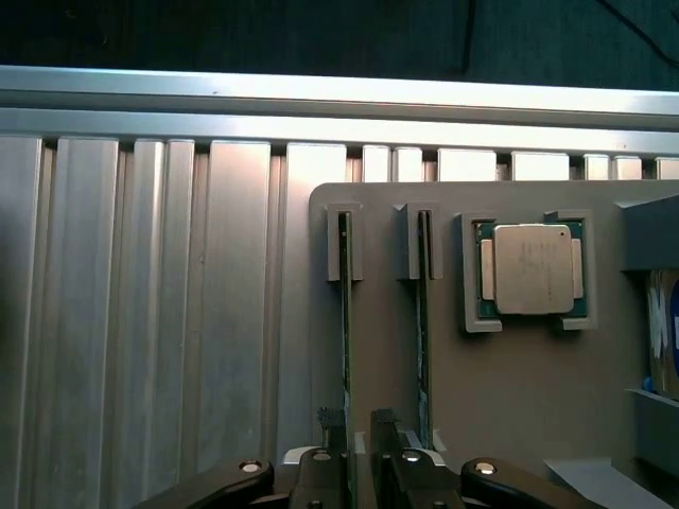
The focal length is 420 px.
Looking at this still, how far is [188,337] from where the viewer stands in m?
0.21

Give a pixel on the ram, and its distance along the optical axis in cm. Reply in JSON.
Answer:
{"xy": [347, 318], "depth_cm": 18.6}

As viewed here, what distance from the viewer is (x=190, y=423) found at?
21.1cm

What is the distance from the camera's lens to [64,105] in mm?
220

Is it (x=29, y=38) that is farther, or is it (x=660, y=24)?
(x=660, y=24)

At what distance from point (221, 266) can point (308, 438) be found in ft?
0.32

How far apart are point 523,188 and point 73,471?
27.0 cm

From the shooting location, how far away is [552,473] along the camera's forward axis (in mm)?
203

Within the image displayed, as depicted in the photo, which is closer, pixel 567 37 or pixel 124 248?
pixel 124 248

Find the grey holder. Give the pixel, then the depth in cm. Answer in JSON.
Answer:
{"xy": [510, 403], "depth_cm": 20.7}

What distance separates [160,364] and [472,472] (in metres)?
0.17

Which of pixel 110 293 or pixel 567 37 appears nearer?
pixel 110 293

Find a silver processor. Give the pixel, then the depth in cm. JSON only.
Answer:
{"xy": [527, 268], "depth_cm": 19.7}

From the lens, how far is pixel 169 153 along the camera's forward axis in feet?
0.72

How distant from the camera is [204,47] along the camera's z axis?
1.07 m

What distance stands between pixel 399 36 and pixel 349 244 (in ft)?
3.60

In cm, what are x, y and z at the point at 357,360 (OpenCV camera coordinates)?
(0.9, 5.0, 20.6)

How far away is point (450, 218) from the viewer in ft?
0.69

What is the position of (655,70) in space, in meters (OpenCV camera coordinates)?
(0.870, -0.520, 1.136)

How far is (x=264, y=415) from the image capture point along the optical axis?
0.695 ft
